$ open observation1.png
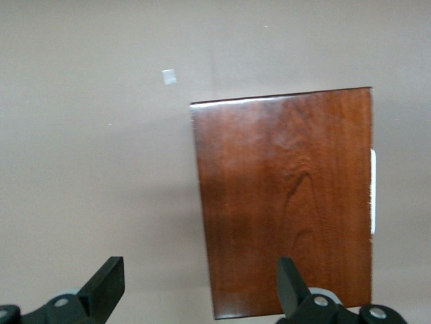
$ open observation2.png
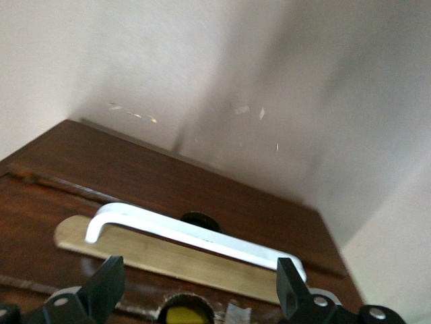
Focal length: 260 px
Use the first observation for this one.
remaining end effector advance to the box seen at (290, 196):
22.3 centimetres
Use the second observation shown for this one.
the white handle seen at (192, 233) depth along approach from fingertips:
1.3 centimetres
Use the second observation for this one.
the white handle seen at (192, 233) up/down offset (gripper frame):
Up 1.5 centimetres
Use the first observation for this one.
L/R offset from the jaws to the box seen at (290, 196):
Right 11.7 centimetres
